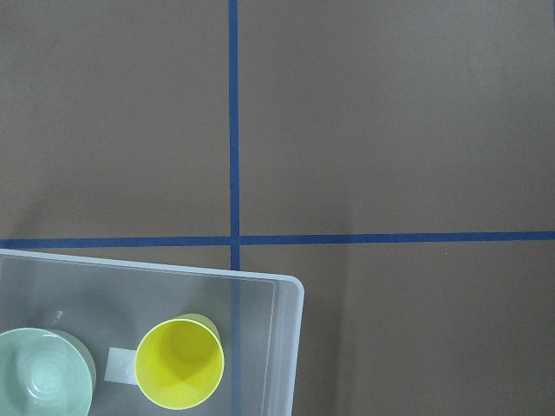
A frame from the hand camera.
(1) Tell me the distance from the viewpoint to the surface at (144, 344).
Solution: Roughly 13.8 in from the viewpoint.
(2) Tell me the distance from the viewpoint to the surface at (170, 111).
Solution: Roughly 17.5 in from the viewpoint.
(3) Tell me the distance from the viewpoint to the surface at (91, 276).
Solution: Roughly 16.8 in from the viewpoint.
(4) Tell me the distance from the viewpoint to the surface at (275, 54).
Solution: Roughly 18.0 in from the viewpoint.
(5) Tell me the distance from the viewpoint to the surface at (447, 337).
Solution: Roughly 17.8 in from the viewpoint.
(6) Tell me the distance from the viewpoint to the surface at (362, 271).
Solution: Roughly 17.7 in from the viewpoint.
